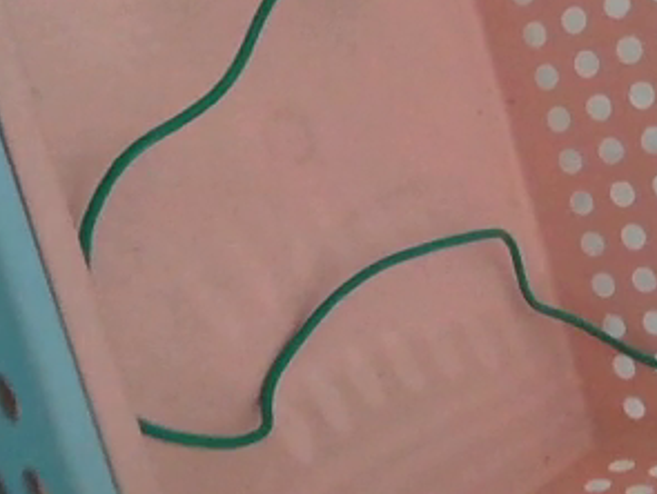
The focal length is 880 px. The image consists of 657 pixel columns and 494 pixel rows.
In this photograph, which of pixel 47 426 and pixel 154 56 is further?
pixel 154 56

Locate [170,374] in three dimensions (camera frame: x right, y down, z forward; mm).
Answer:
(-39, 31, 218)

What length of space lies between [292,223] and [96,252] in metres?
0.057

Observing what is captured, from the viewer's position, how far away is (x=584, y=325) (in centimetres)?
29.7

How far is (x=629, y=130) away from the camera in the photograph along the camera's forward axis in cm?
27.4

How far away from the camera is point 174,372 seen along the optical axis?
0.219m

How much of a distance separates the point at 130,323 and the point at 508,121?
15.6cm

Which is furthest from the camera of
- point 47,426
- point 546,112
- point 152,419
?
point 546,112

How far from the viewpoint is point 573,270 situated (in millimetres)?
301

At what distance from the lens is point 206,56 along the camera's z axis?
0.772ft

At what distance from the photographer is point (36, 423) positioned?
12.6 cm

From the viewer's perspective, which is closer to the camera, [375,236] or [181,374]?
[181,374]

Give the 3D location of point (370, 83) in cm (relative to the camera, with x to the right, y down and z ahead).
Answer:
(1.3, -5.1, 26.9)

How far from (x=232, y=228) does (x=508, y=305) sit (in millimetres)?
108

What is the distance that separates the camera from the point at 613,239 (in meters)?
0.288

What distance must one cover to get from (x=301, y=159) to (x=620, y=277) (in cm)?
11.8

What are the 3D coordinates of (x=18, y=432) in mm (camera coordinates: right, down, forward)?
(-45, 27, 132)

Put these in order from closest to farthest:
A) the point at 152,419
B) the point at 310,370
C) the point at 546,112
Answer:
the point at 152,419 → the point at 310,370 → the point at 546,112

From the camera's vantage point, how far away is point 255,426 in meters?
0.231

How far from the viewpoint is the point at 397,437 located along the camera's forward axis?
259 millimetres

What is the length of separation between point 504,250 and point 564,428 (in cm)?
6.7

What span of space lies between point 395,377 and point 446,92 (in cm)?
9.6
